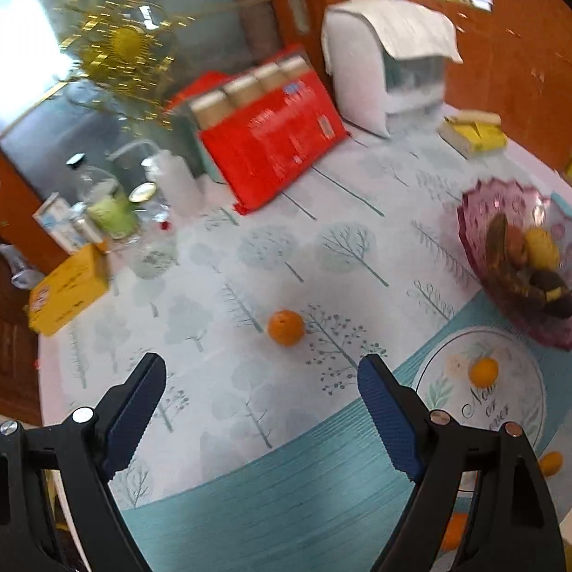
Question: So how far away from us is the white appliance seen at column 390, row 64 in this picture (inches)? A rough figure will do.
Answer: 14 in.

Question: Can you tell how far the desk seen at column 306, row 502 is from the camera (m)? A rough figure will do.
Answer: 0.23 m.

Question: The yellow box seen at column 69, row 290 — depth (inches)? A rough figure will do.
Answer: 17 in.

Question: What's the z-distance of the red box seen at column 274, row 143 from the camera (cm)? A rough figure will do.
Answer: 42 cm.

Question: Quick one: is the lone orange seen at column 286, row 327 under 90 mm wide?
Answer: Yes.

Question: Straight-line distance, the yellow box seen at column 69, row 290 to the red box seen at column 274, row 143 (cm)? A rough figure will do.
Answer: 43 cm.

